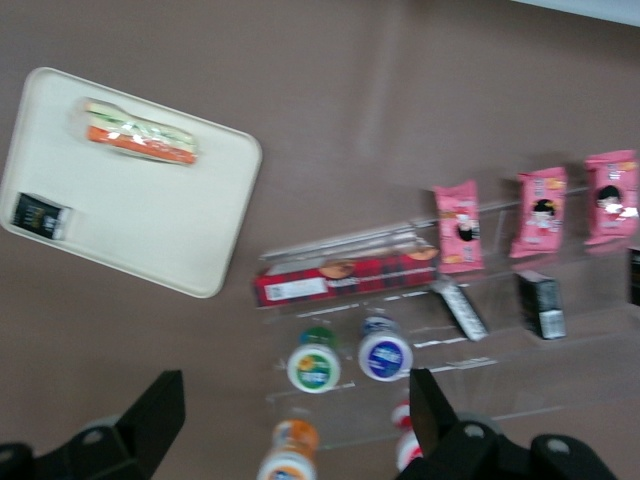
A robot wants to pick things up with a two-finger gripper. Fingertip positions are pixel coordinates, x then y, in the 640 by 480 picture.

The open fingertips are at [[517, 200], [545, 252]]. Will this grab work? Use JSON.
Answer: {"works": false, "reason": "finger_hits_object"}

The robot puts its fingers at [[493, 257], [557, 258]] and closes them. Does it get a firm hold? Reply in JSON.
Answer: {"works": false, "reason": "off_balance"}

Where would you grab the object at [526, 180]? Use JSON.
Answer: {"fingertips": [[500, 211], [565, 215]]}

